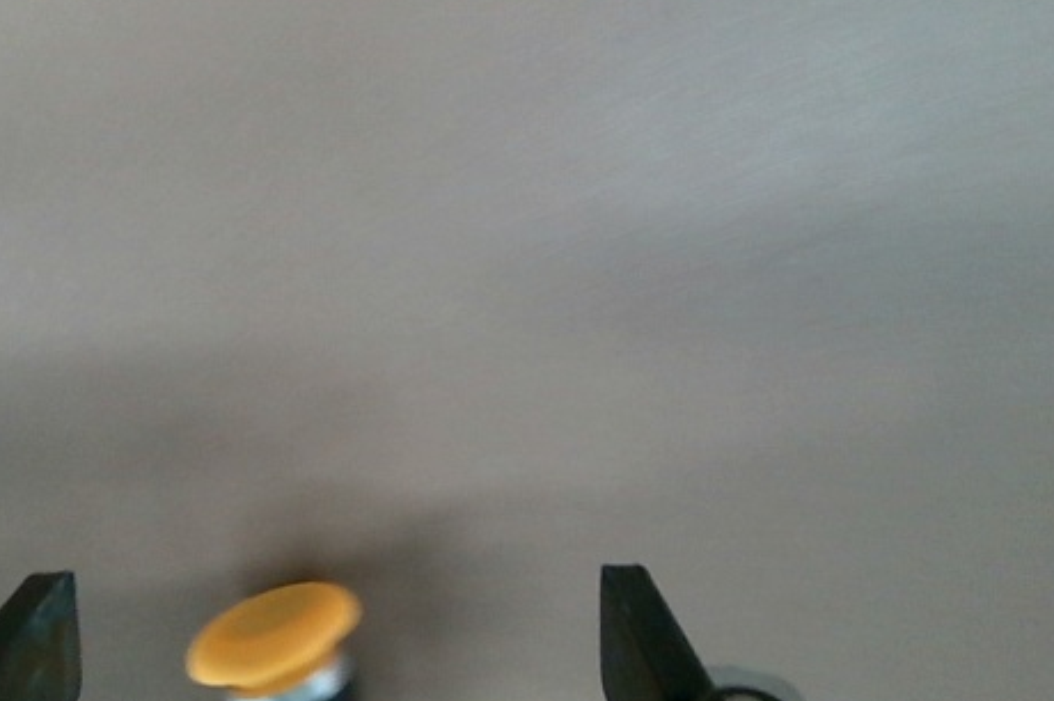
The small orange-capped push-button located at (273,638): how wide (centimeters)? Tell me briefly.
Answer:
It's about 2 cm across.
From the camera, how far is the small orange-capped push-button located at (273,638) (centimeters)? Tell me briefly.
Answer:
Maybe 20 cm.
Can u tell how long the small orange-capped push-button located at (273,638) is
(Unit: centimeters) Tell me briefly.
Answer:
I make the small orange-capped push-button located at (273,638) about 4 cm.
